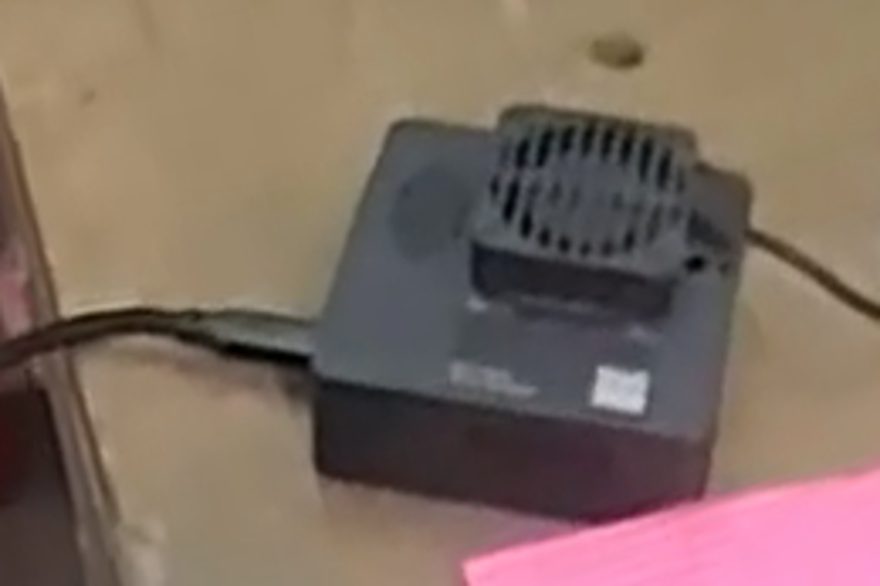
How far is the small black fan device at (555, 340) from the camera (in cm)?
46.8
